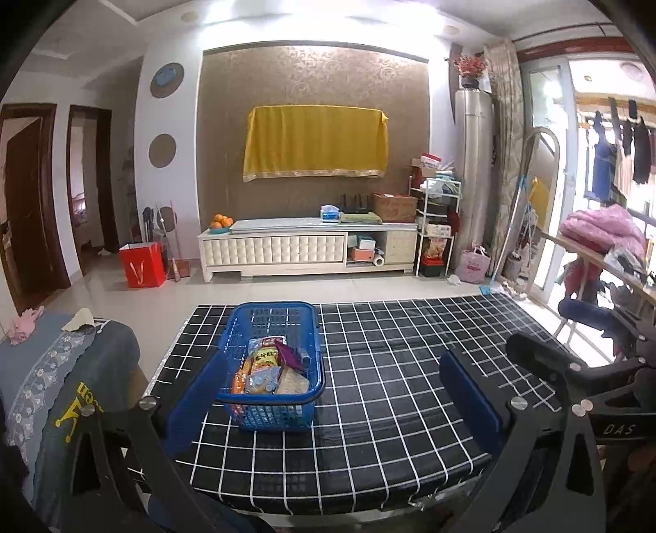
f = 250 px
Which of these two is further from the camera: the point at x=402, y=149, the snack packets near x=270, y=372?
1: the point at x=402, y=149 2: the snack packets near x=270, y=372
1
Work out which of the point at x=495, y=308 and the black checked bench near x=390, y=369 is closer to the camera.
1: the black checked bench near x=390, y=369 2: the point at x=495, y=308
1
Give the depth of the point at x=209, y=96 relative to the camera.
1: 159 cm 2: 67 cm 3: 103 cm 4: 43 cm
1
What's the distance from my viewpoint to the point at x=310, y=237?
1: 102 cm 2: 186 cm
2
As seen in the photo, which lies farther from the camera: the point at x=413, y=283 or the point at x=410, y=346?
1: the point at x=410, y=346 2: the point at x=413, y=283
2
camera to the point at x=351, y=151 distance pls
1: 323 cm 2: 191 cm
2
